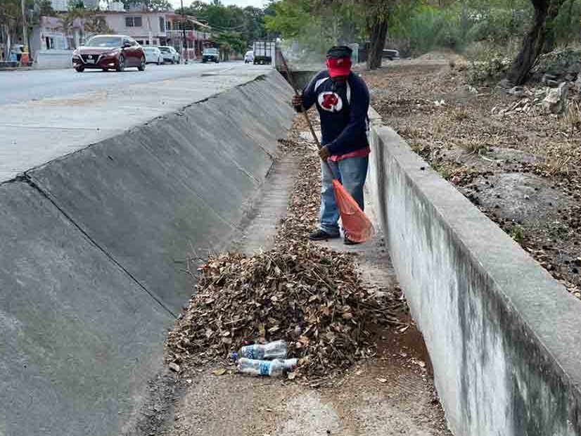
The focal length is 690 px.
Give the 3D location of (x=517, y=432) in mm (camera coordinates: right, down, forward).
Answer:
(813, 768, 2469)

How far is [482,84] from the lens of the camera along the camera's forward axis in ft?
71.9

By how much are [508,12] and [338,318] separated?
84.9 ft

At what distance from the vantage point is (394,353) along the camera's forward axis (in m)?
4.87

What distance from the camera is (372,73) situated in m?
32.7

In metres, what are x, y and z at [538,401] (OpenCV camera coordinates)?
(0.80, 0.59, 2.23)

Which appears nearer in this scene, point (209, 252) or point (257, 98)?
point (209, 252)

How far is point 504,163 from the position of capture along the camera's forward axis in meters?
8.13

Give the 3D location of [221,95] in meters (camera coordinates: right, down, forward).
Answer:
(-1.35, -2.40, 13.65)

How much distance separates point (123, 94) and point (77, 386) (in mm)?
10777

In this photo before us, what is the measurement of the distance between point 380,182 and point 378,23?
91.8 feet

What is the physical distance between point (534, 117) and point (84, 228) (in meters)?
11.3

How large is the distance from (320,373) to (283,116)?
565 inches

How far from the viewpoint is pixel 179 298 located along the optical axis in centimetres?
540

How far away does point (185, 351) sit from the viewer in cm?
477

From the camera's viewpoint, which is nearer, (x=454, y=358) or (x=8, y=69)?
(x=454, y=358)

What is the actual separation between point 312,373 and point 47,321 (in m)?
1.70

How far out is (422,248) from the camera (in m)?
4.60

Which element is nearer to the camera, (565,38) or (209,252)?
(209,252)

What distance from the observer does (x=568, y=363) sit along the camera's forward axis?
2.06 meters

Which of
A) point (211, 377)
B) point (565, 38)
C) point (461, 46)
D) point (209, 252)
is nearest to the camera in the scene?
point (211, 377)

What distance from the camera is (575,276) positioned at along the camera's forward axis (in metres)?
4.80

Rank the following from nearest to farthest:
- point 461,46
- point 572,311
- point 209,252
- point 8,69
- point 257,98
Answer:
point 572,311
point 209,252
point 257,98
point 8,69
point 461,46
